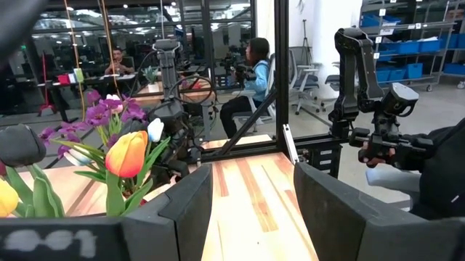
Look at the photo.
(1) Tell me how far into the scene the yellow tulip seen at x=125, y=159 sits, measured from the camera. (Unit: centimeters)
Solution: 21
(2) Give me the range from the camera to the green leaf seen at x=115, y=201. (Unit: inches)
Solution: 9
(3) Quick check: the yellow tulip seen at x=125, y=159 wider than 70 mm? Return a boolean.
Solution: False
